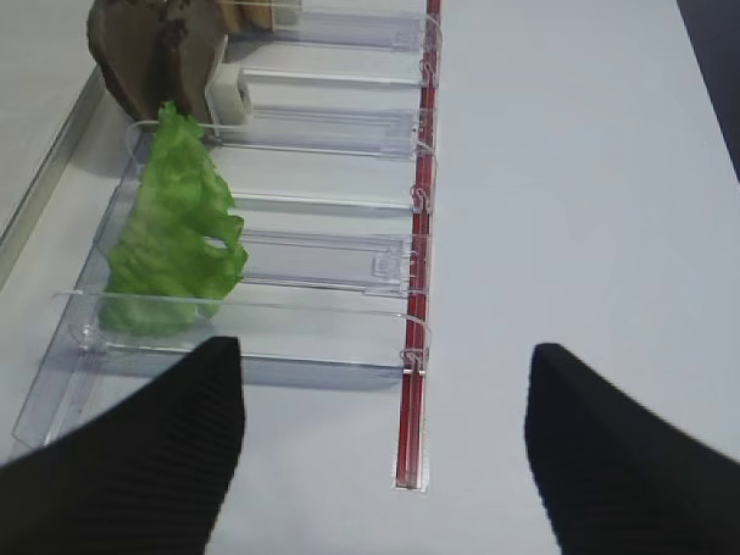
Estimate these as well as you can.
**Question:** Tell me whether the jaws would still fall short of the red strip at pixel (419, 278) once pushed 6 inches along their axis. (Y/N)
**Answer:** Y

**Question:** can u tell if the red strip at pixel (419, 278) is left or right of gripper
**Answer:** right

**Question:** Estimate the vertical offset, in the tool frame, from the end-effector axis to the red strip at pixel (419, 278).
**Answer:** 2.9 inches down

